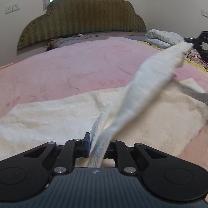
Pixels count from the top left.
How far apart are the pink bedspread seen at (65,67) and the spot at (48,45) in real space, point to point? It comes to 0.956 metres.
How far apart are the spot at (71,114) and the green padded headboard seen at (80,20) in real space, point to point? It comes to 1.439 metres.
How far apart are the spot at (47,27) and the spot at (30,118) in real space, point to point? It comes to 1.296 metres.
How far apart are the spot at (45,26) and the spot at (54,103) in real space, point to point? It comes to 1.267 metres.
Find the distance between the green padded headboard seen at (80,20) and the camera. The green padded headboard seen at (80,20) sits about 1.192 metres away.
